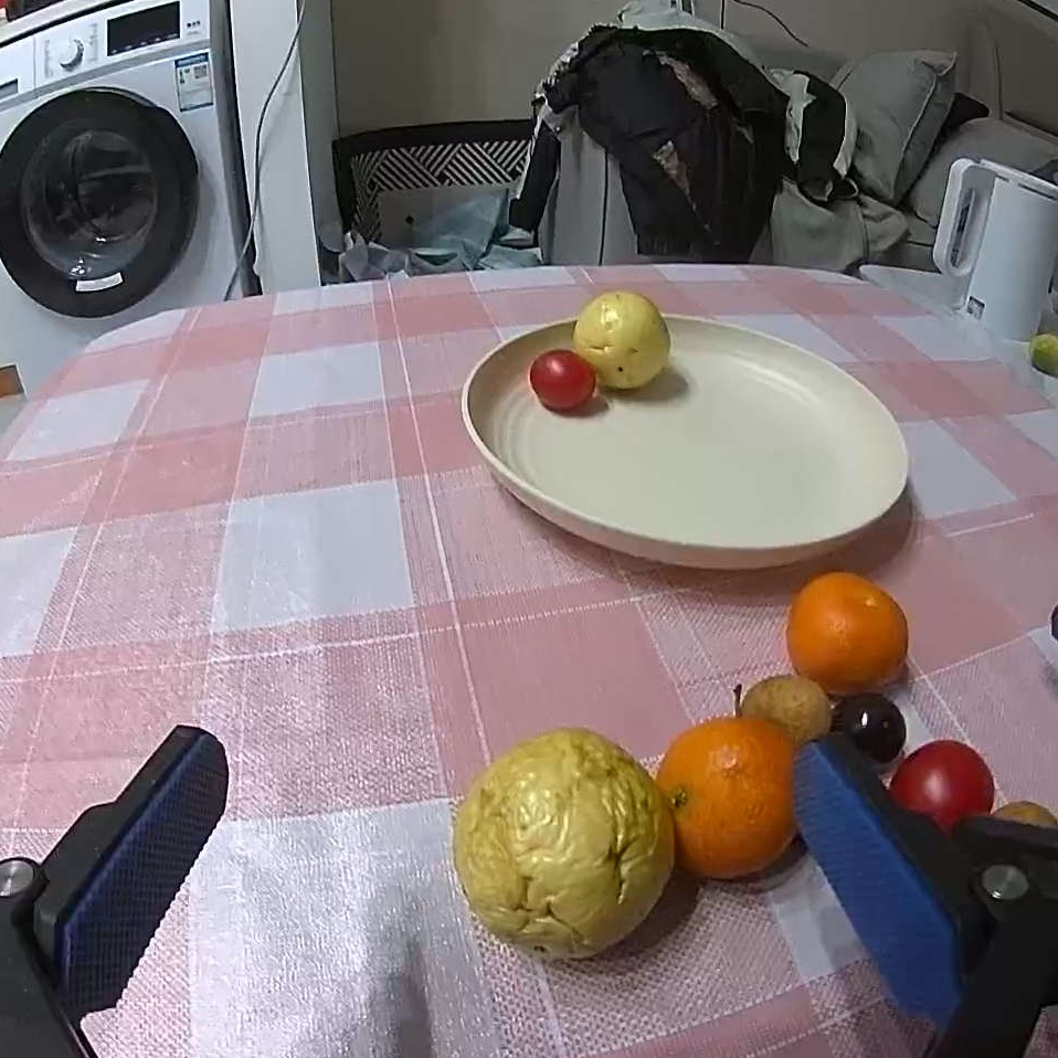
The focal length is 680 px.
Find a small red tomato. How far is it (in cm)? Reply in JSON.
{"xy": [562, 378], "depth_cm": 30.6}
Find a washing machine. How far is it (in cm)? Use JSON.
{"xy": [96, 175], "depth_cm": 111.5}
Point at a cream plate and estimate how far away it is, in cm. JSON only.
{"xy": [748, 474], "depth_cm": 28.0}
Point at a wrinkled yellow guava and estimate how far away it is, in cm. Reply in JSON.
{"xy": [562, 856], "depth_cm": 11.8}
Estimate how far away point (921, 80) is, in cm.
105.8
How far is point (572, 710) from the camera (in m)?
0.195
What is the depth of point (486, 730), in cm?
19.0
